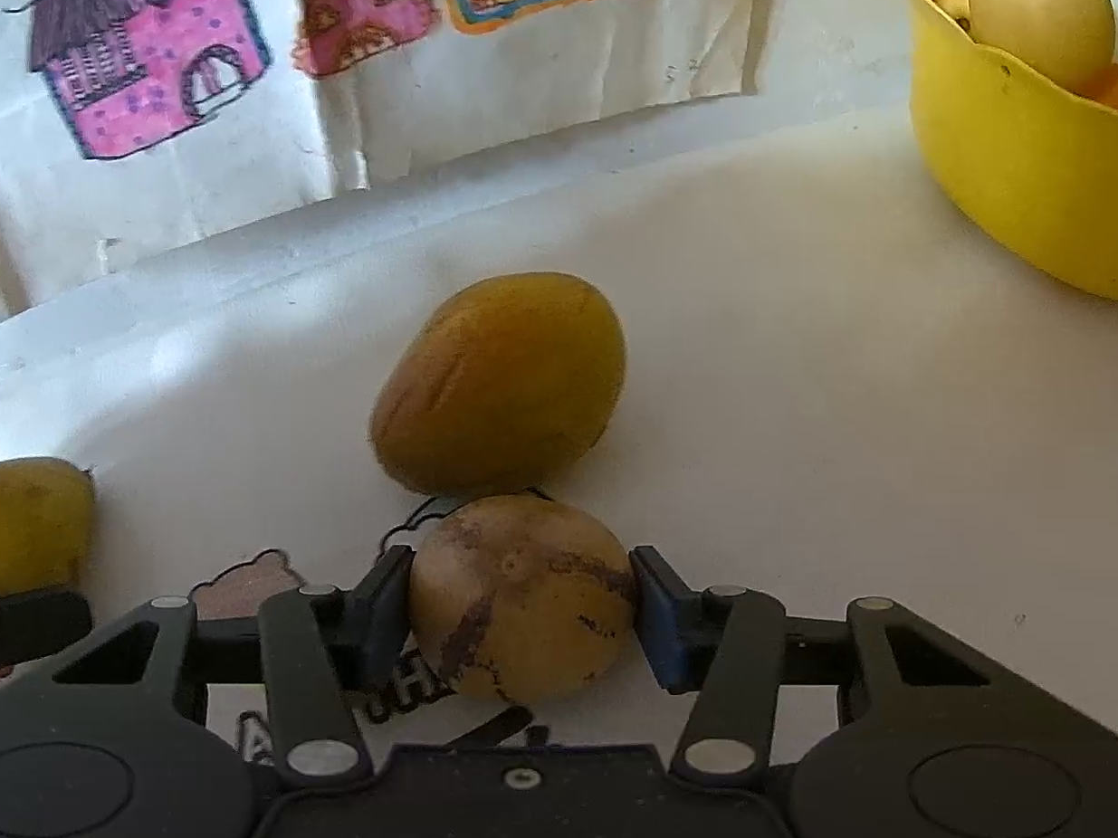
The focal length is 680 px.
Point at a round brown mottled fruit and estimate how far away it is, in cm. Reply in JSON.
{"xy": [522, 591], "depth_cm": 11.4}
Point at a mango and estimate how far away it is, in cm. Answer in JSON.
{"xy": [507, 386], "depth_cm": 15.8}
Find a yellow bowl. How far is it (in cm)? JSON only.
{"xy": [1081, 186], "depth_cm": 17.1}
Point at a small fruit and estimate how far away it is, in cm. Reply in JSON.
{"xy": [14, 526], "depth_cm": 14.3}
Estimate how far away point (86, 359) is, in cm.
23.4
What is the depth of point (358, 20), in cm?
19.1
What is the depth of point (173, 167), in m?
0.199
